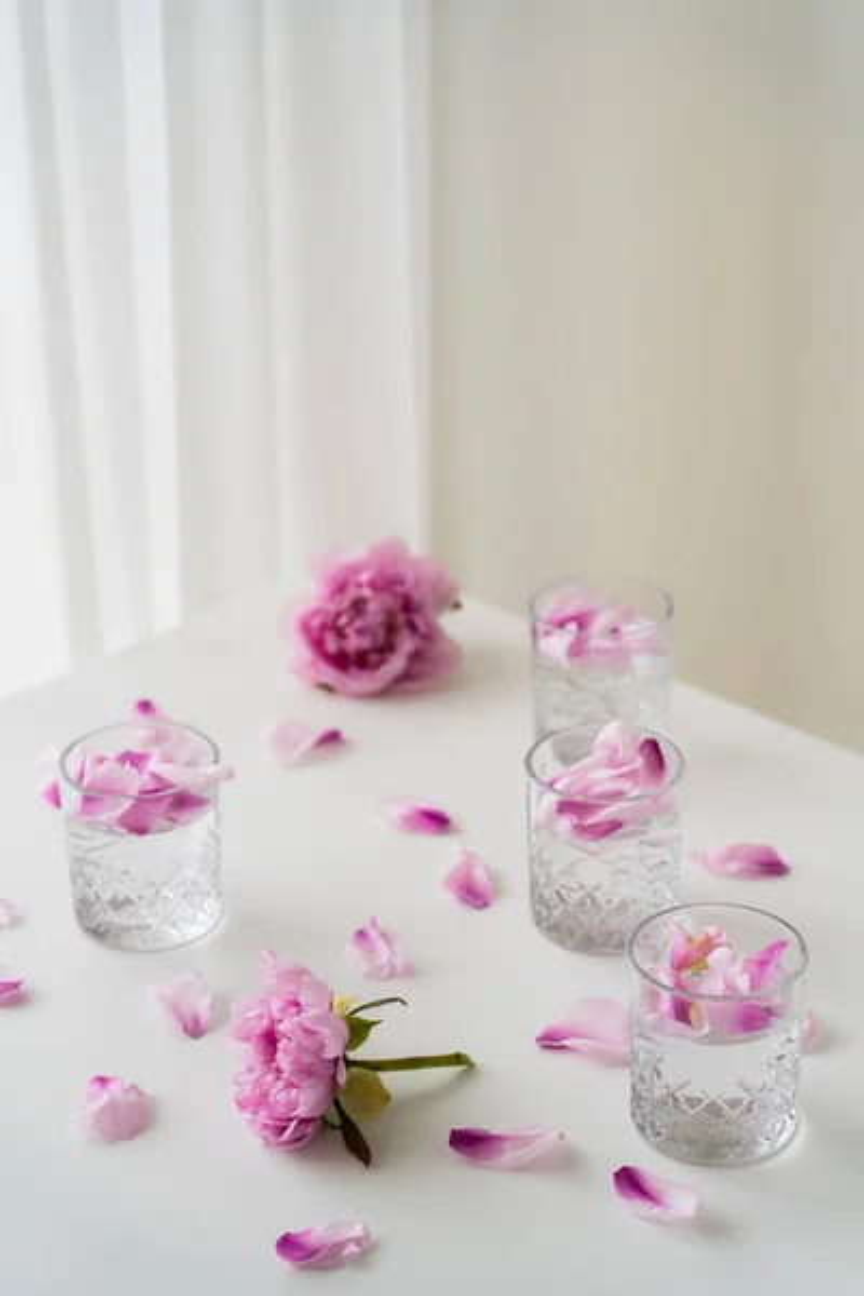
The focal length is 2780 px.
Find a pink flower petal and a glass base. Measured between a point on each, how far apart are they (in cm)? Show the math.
Pink flower petal: at (504, 1145), depth ≈ 126.7 cm
Glass base: at (716, 1135), depth ≈ 126.8 cm
Offset in the image plane ≈ 9.7 cm
Depth offset = 126.8 - 126.7 = 0.1 cm
Straight-line distance = √(offset in the image plane² + depth offset²) = √(9.7² + 0.1²) = 9.7 cm
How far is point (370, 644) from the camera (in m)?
1.672
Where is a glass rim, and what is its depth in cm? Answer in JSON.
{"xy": [718, 996], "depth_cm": 124.3}
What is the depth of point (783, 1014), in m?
1.257
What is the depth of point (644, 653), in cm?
160.9
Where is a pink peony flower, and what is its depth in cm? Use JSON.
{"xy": [288, 1055], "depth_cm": 127.4}
